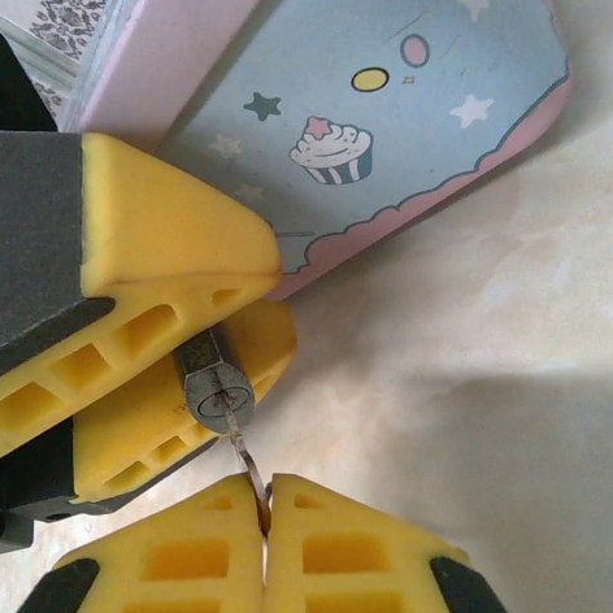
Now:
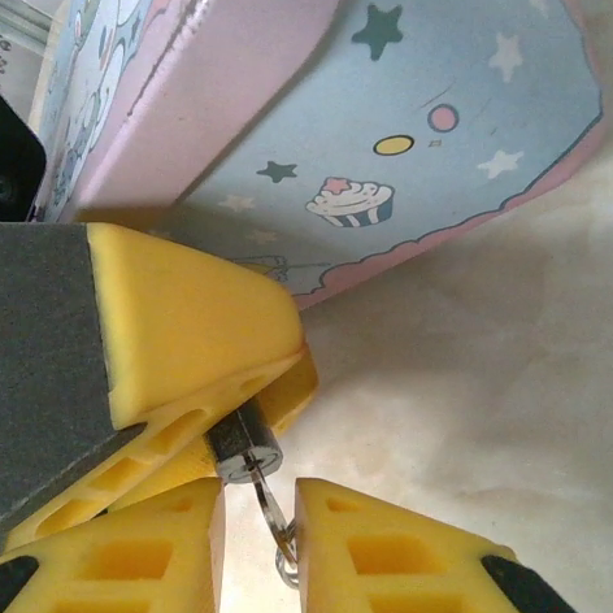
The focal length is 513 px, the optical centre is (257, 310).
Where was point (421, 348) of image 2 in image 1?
[399, 267]
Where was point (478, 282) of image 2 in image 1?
[454, 195]
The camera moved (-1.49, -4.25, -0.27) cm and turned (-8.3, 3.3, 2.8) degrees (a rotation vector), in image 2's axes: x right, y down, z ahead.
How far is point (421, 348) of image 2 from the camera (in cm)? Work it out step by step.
In image 1: (399, 267)
Lens distortion: small
With the camera's turn undone = (399, 267) rotated by (8.3, -3.3, -2.8) degrees = (366, 186)
Shift in y = 186 - 348 = -162 px
Pixels from centre = 186 - 310 = -124 px
Depth = (focal length * move down - pixels from centre * move ahead) / shift = (513 * (-4.25) - (-124) * (-0.27)) / (-162) = (-2180.25 - 33.48) / (-162) = -2213.73 / (-162) = 13.7 cm
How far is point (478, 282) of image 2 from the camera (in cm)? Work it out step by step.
In image 1: (454, 195)
Lens distortion: small
With the camera's turn undone = (454, 195) rotated by (8.3, -3.3, -2.8) degrees = (421, 108)
Shift in y = 108 - 282 = -174 px
Pixels from centre = 108 - 310 = -202 px
Depth = (focal length * move down - pixels from centre * move ahead) / shift = (513 * (-4.25) - (-202) * (-0.27)) / (-174) = (-2180.25 - 54.54) / (-174) = -2234.79 / (-174) = 12.8 cm
